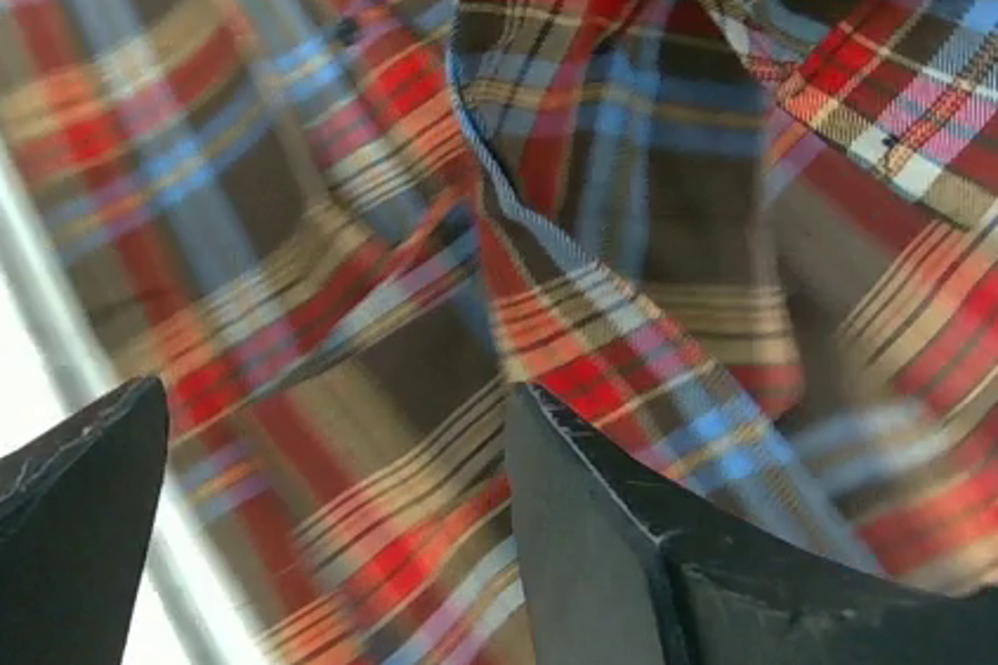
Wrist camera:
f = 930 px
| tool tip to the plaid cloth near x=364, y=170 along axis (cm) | 18.2 |
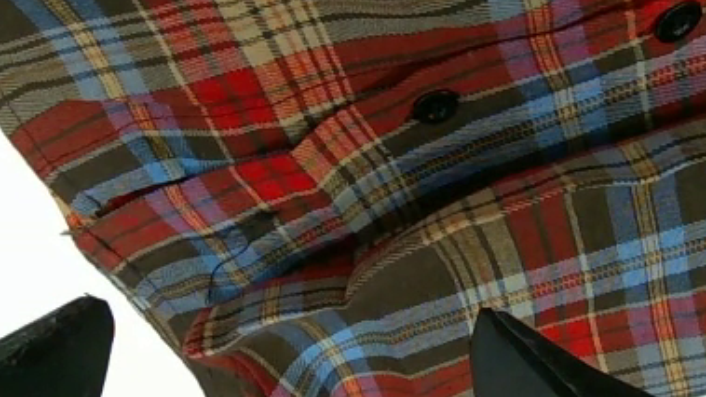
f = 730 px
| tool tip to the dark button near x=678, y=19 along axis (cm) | 8.2 |
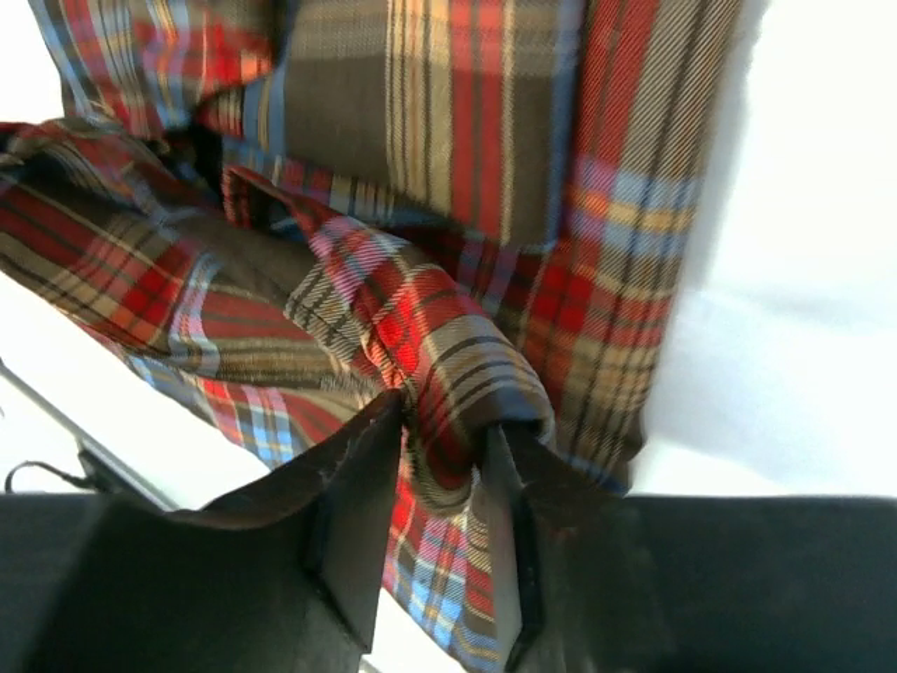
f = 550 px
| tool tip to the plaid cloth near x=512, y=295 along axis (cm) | 3.4 |
